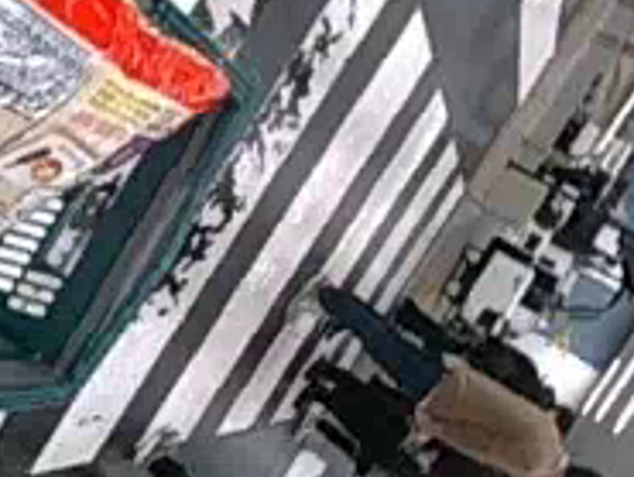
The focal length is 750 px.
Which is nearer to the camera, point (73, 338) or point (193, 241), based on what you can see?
point (73, 338)

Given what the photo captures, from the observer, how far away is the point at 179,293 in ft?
8.757

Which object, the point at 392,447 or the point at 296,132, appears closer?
the point at 296,132

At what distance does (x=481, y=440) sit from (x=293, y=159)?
1596mm

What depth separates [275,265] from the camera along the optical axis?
3.397 metres

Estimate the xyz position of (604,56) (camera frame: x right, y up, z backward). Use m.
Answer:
(3.131, 1.989, -8.366)

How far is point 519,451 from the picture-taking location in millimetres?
3384

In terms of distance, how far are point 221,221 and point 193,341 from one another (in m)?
0.658

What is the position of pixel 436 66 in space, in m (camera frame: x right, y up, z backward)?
(0.599, 0.867, -3.819)

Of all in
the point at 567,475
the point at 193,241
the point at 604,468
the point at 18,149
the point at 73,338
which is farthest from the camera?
the point at 604,468

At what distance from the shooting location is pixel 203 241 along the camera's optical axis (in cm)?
261.5

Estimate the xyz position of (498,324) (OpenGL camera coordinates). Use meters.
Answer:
(1.780, -0.850, -7.480)

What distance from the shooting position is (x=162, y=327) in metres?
2.711

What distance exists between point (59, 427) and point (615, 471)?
25.288 ft

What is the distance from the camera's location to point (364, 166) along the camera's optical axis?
3711mm

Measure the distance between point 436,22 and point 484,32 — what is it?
862 millimetres

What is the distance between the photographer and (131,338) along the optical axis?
253.7 cm

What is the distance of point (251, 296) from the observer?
3.358 metres

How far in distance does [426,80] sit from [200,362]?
1.804m

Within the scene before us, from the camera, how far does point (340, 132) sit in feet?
10.451

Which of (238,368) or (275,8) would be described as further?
(238,368)

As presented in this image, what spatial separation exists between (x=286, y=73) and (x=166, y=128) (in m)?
2.184

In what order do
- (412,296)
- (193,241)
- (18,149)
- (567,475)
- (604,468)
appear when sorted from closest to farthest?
(18,149) → (193,241) → (567,475) → (412,296) → (604,468)
